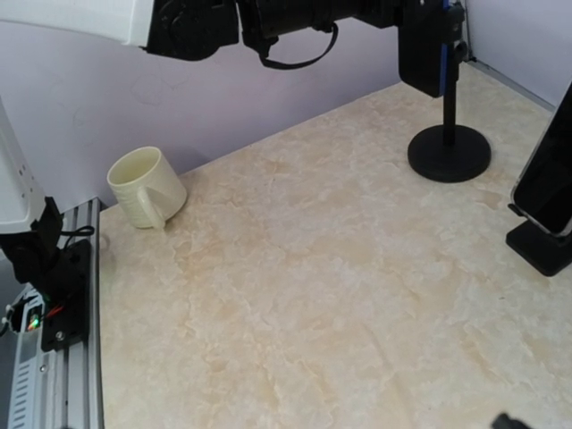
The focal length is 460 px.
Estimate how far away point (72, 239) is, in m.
0.720
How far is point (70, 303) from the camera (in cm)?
58.6
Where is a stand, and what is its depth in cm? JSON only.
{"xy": [450, 152], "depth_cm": 58.5}
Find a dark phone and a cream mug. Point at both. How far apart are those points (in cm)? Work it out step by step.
Dark phone: pixel (542, 191), depth ≈ 41.1 cm
Cream mug: pixel (146, 185), depth ≈ 62.4 cm
Difference across the image ≈ 44.7 cm
Depth difference = 62.4 − 41.1 = 21.3 cm
Total distance = √(difference across the image² + depth difference²) = √(44.7² + 21.3²) = 49.5 cm
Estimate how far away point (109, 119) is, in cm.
72.0
